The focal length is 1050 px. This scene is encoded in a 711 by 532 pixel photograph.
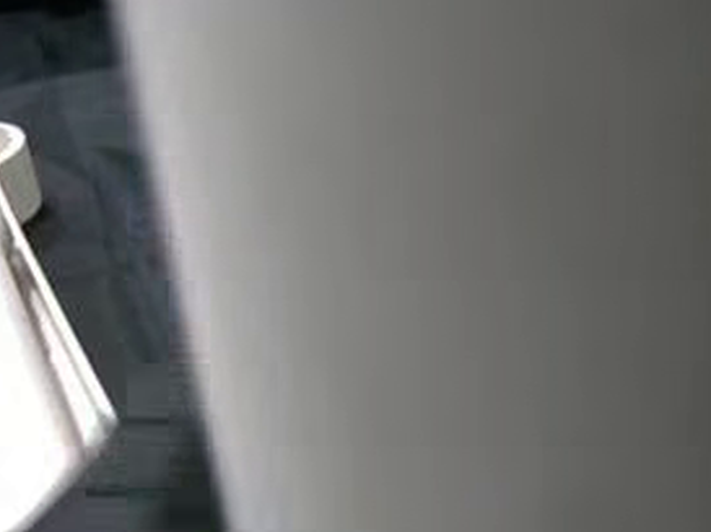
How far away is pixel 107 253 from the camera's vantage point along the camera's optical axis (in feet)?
1.532

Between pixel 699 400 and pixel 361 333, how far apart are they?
1.7 centimetres

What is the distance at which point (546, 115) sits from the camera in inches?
1.68

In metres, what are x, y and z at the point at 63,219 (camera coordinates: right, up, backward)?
(-0.126, 0.021, -0.494)

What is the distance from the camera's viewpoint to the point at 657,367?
47mm

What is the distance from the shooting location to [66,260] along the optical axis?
46.5 centimetres

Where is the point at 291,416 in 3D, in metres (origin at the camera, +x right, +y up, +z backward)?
(-0.003, -0.008, -0.058)

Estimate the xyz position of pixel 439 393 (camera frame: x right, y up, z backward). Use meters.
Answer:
(0.004, -0.006, -0.052)

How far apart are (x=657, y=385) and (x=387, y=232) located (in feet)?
0.047

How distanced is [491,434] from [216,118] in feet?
0.066

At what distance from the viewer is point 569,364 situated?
4.8 cm

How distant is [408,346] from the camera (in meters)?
0.051

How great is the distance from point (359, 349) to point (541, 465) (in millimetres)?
11

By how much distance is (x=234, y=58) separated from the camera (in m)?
0.049

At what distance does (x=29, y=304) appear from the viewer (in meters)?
0.406

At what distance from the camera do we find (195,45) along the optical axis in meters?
0.051

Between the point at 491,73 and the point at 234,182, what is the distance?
0.015m
